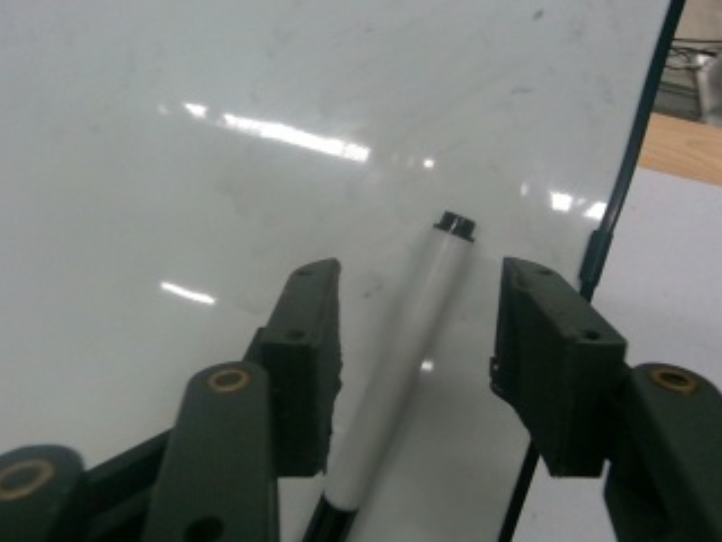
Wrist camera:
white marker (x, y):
<407, 364>
